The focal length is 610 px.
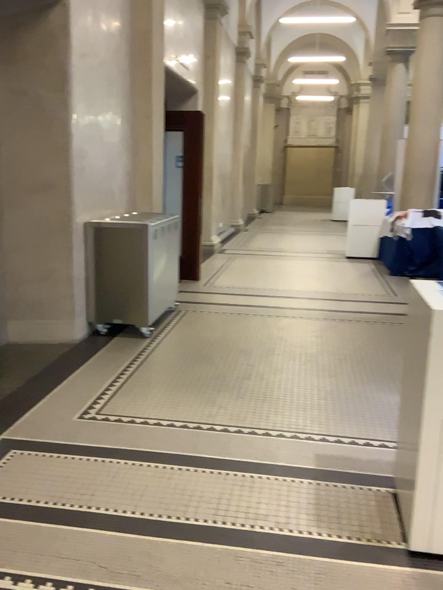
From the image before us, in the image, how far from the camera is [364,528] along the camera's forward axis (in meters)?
2.53

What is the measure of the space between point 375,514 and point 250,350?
240 cm

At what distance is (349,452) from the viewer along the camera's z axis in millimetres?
3200

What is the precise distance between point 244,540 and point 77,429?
135 cm

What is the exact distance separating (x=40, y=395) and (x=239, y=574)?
82.1 inches

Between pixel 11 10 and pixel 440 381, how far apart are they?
13.5ft

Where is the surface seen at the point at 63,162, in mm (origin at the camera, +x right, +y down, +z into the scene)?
(-1271, -1059, 4834)

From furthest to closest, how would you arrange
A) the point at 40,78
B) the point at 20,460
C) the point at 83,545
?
the point at 40,78 > the point at 20,460 > the point at 83,545

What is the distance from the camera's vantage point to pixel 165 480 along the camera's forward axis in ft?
9.42

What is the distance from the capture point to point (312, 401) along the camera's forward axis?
390cm

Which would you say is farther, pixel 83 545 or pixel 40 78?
pixel 40 78

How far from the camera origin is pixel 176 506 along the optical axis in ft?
8.67

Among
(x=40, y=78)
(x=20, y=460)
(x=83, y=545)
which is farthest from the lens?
(x=40, y=78)

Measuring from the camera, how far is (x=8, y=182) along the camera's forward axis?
4.80m

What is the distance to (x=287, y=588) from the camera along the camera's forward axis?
7.10ft

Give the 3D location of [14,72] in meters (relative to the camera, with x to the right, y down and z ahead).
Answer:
(-1.60, -1.72, 4.65)

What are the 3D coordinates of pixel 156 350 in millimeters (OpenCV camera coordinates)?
(-525, 448, 4905)

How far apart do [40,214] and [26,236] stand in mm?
220

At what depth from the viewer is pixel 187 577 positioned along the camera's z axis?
2.20 meters

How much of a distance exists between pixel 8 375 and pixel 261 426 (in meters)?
1.85

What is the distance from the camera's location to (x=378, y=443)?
3.31 m
